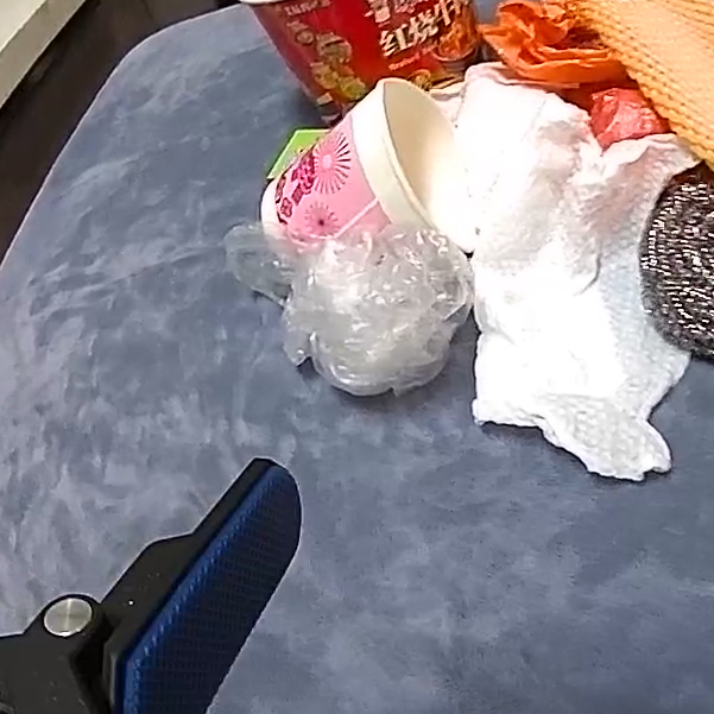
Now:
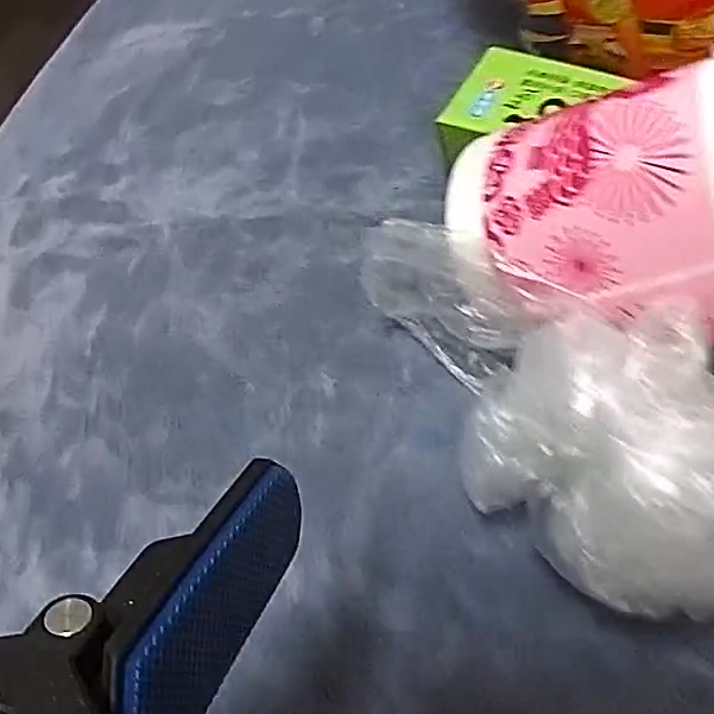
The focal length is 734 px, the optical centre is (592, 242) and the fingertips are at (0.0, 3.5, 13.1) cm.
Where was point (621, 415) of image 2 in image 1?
[329, 279]
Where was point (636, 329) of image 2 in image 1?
[342, 242]
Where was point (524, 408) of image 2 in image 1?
[296, 295]
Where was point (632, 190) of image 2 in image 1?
[331, 176]
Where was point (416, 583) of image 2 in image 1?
[269, 419]
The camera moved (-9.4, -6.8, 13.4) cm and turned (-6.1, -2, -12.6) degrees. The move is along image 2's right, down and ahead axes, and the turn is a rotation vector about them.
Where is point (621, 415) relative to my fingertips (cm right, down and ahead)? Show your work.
Same point in image 1: (329, 279)
Lens distortion: small
Corrected for the turn = (329, 279) rotated by (6.1, 2, 12.6) degrees = (363, 146)
Parallax in y = 146 - 415 = -269 px
Pixels from centre = 146 - 242 = -96 px
Depth = (focal length * move down - pixels from centre * move ahead) / parallax = (734 * (-6.8) - (-96) * 13.4) / (-269) = (-4991.2 - (-1286.4)) / (-269) = -3704.8 / (-269) = 13.8 cm
Right of the camera = (x - centre x) * depth / focal length = (621 - 592) * 13.8 / 734 = 0.5 cm
Down from the camera = (y - centre y) * depth / focal length = (415 - 242) * 13.8 / 734 = 3.3 cm
Offset = (right, down, depth) - fingertips = (0.5, 3.3, 13.8) - (0.0, 3.5, 13.1) = (0.5, -0.2, 0.7) cm
If I closed now, would that point be between the fingertips? maybe
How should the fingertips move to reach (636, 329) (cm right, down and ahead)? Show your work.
Same point in image 1: (342, 242)
Lens distortion: too large to triangulate
Depth ≈ 14.7 cm
Right of the camera = (x - centre x) * depth / focal length = (636 - 592) * 14.7 / 734 = 0.9 cm
Down from the camera = (y - centre y) * depth / focal length = (329 - 242) * 14.7 / 734 = 1.7 cm
Offset = (right, down, depth) - fingertips = (0.9, 1.7, 14.7) - (0.0, 3.5, 13.1) = (0.9, -1.8, 1.6) cm
If I closed now, would that point be between the fingertips? no
